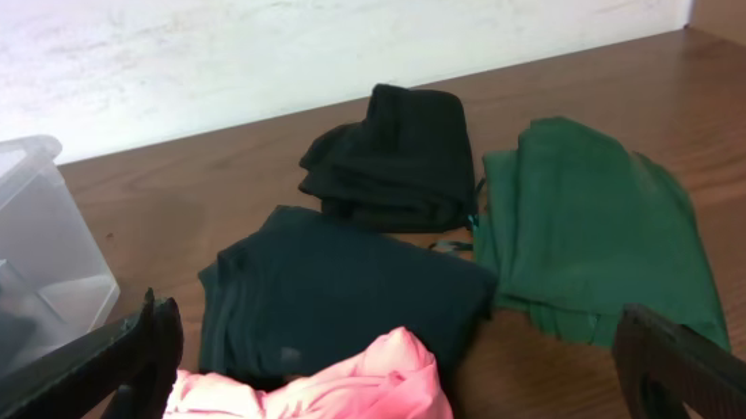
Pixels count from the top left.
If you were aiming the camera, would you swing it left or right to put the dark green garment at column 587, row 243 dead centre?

right

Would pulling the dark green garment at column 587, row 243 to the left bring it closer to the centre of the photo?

yes

